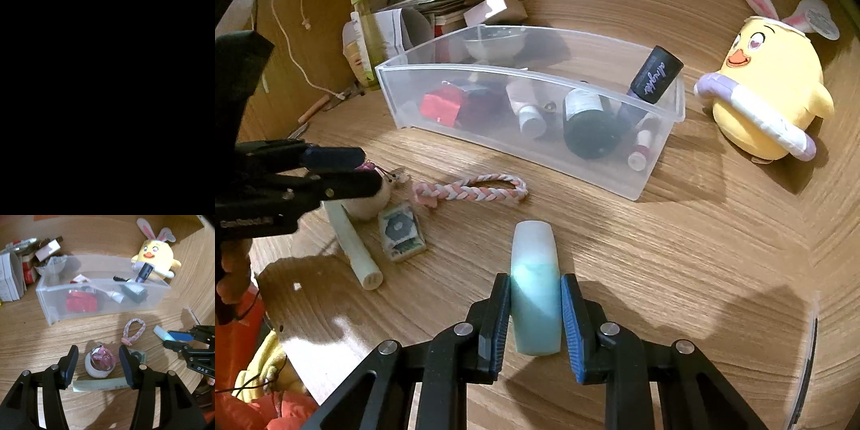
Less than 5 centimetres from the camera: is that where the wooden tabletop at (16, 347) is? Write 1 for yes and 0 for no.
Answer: 0
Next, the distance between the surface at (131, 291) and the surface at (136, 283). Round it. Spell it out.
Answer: two centimetres
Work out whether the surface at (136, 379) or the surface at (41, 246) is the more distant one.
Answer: the surface at (41, 246)
